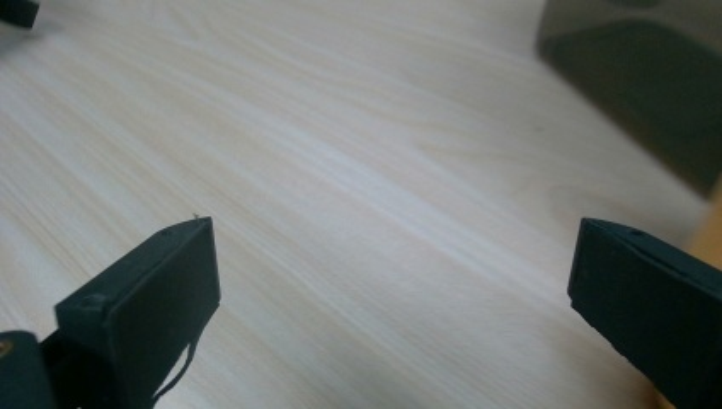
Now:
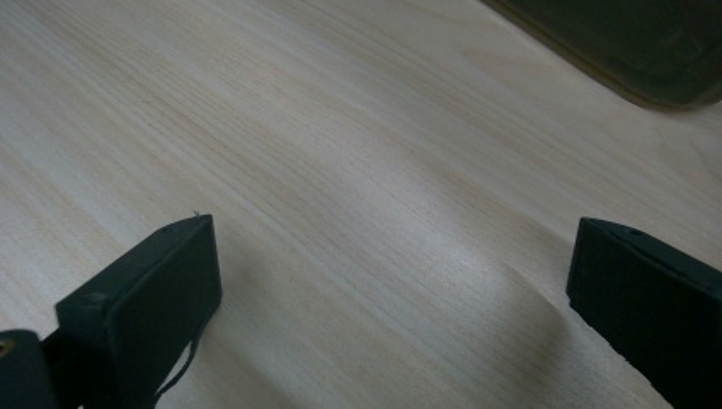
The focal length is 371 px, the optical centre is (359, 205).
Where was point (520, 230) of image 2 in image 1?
[451, 269]
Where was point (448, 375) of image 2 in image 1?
[399, 361]
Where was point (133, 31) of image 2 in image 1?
[199, 145]
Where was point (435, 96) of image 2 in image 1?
[398, 180]
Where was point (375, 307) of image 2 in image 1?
[355, 320]
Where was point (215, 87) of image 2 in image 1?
[253, 181]
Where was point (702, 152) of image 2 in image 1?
[583, 210]
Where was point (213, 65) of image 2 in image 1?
[252, 166]
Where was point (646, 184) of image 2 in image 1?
[541, 235]
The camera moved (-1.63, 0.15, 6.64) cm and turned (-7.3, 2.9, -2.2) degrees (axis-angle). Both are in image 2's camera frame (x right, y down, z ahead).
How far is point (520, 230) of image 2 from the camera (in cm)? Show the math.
Same point in image 1: (451, 269)
Lens distortion: small
With the camera's turn undone = (451, 269) rotated by (7.3, -2.9, 2.2) degrees = (429, 224)
Disparity in x = 429 - 520 = -91 px
Pixels from centre = 429 - 359 = 70 px
Depth = (focal length · move right - pixels from centre · move ahead) / disparity = (371 · (-1.63) - 70 · 6.64) / (-91) = (-604.73 - 464.8) / (-91) = -1069.53 / (-91) = 11.8 cm
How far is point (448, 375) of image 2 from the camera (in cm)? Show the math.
Same point in image 1: (399, 361)
Lens distortion: small
With the camera's turn undone = (399, 361) rotated by (7.3, -2.9, 2.2) degrees = (374, 308)
Disparity in x = 374 - 448 = -74 px
Pixels from centre = 374 - 359 = 15 px
Depth = (focal length · move right - pixels from centre · move ahead) / disparity = (371 · (-1.63) - 15 · 6.64) / (-74) = (-604.73 - 99.6) / (-74) = -704.33 / (-74) = 9.5 cm
